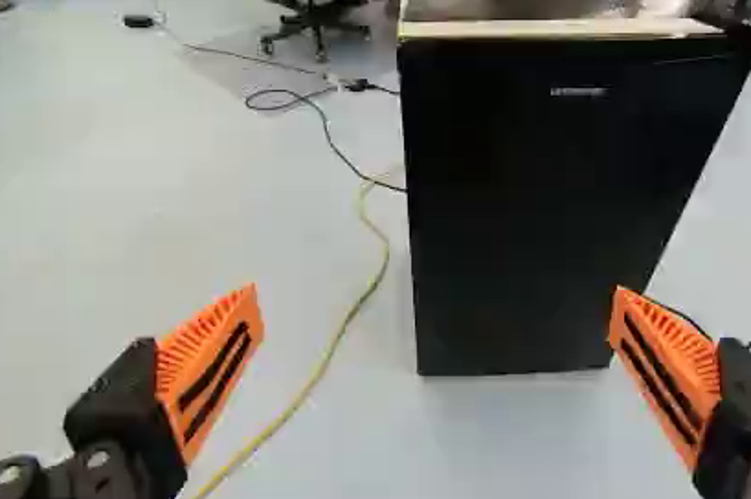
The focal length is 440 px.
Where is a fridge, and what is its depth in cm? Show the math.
Location: (564, 206)
Endpoints: (406, 171), (704, 166)
Size in pixels = sqrt((704 - 406)^2 + (171 - 166)^2) = 298 px
True size: about 44.6 cm
Distance = focal length * true size / size in pixels = 440 * 44.6 / 298 = 65.9 cm
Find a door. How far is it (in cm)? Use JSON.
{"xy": [511, 140], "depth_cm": 61.3}
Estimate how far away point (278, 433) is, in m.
0.92
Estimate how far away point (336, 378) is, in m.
1.01
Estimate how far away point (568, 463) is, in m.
0.88
